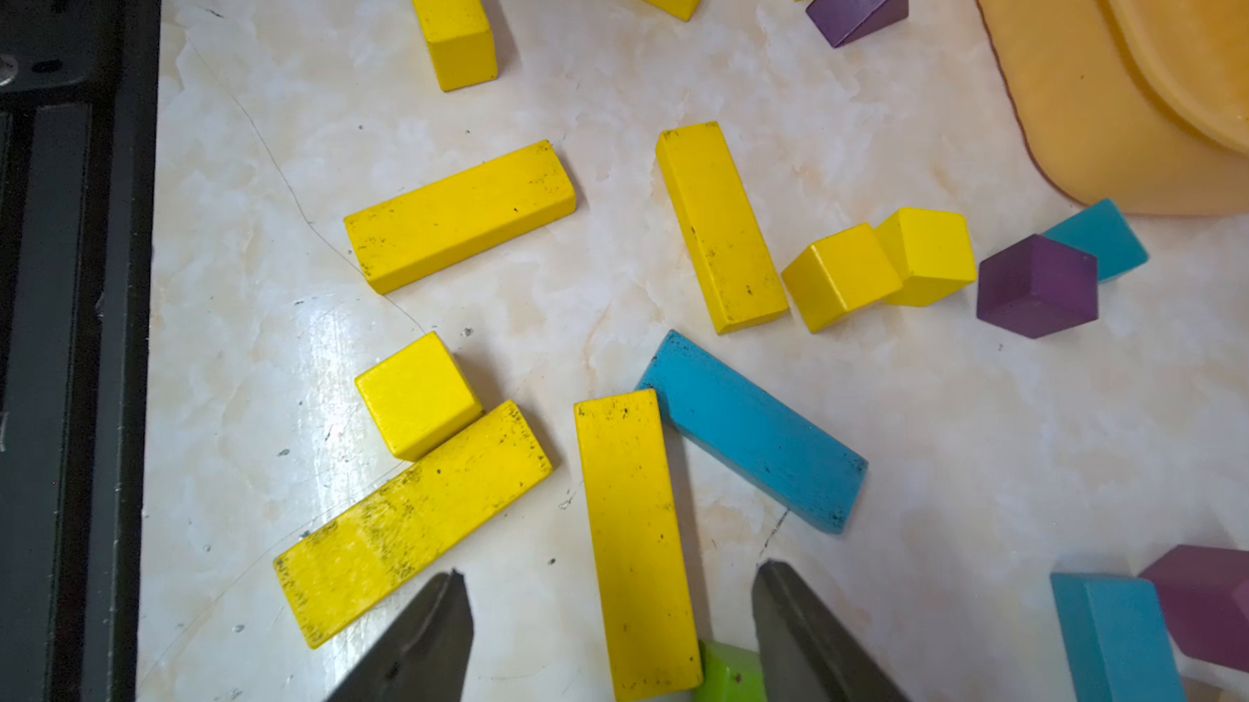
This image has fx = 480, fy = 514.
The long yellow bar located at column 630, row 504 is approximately 3.0 cm in width.
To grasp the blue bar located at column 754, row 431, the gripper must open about 3.1 cm.
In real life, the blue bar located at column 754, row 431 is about 9.1 cm long.
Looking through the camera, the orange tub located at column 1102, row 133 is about 21.8 cm away.
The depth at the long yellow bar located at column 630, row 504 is 16.4 cm.
